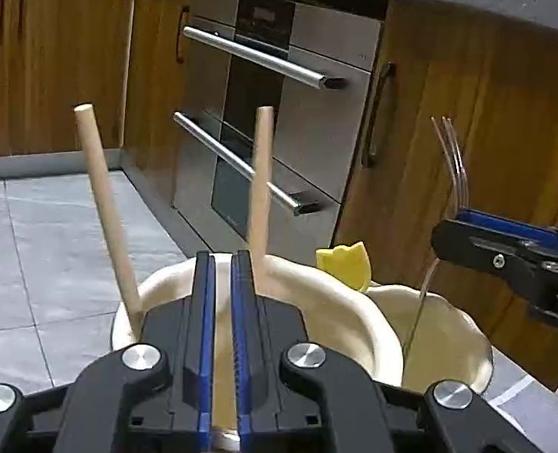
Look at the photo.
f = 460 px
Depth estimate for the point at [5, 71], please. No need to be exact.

It's 120 cm away.

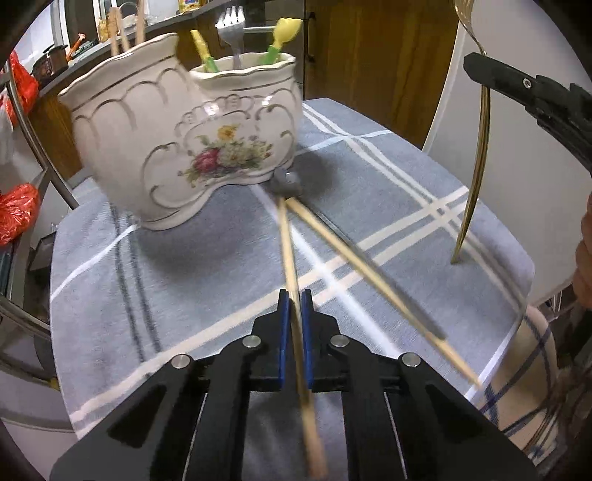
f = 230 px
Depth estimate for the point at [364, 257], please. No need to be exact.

It's 15 cm away.

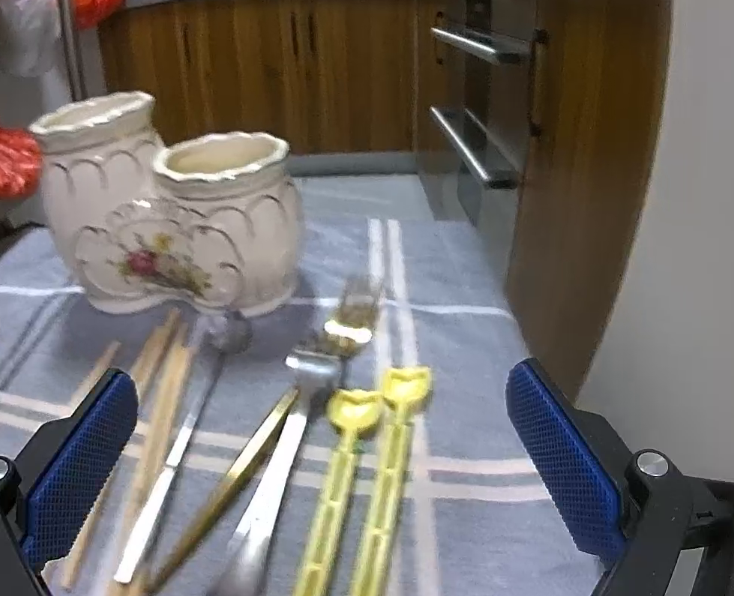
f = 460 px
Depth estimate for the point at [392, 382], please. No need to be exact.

It's 24 cm away.

